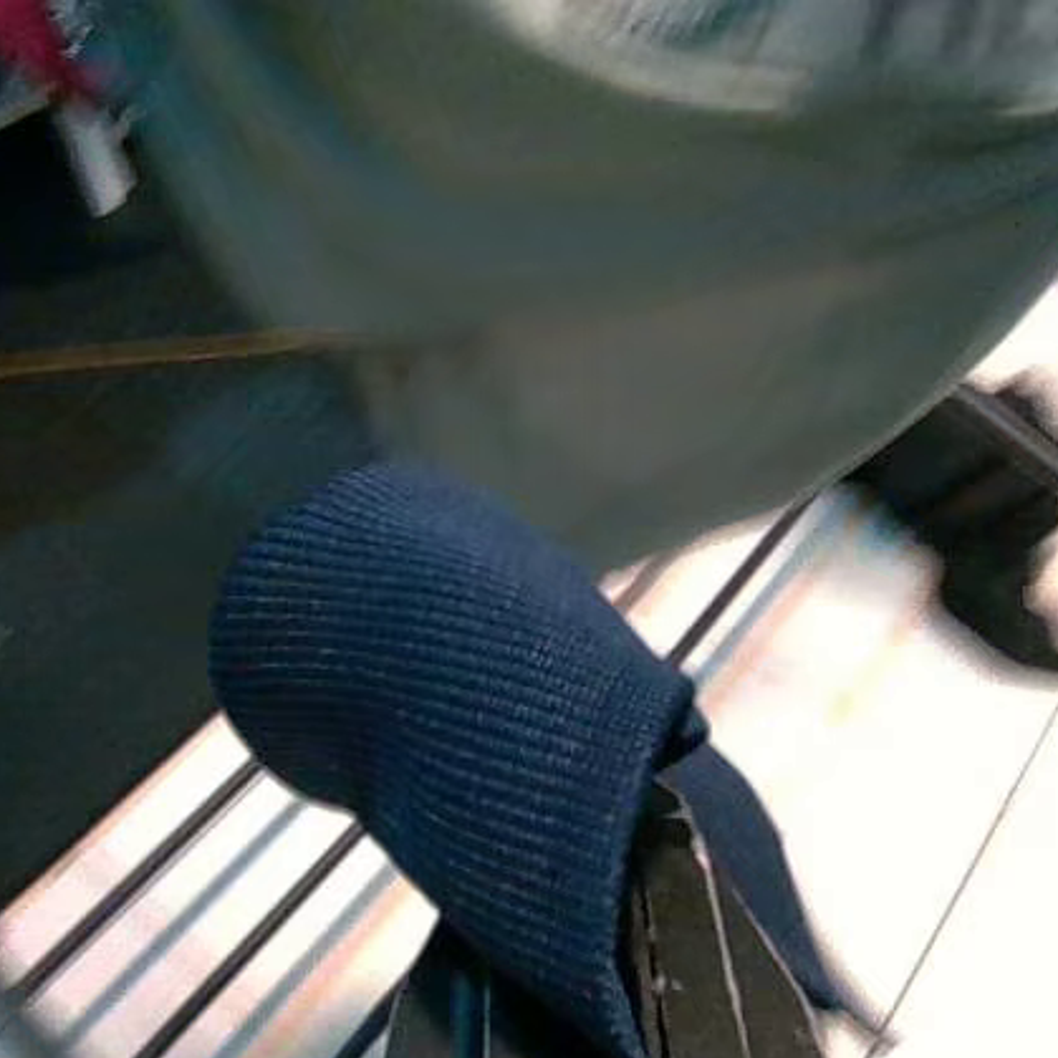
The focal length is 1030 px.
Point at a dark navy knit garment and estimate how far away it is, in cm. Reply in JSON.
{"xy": [420, 662], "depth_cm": 7.8}
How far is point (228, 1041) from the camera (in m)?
0.816
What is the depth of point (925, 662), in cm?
102.7
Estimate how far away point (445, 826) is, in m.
0.073
